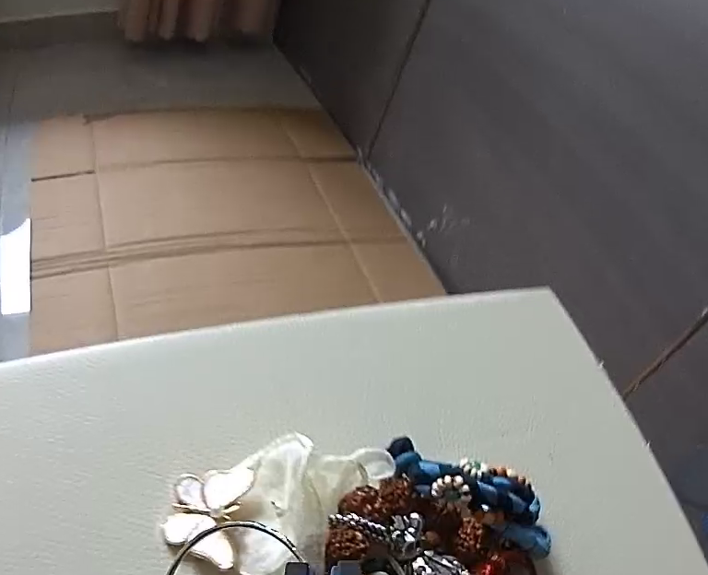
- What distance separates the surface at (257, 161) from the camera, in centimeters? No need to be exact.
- 114 centimeters
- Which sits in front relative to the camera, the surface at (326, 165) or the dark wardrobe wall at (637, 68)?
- The dark wardrobe wall at (637, 68)
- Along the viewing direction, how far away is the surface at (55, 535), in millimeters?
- 165 millimeters
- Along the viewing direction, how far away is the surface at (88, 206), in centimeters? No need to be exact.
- 92 centimeters
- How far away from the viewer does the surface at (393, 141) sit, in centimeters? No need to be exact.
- 112 centimeters
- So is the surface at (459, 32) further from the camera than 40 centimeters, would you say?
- Yes
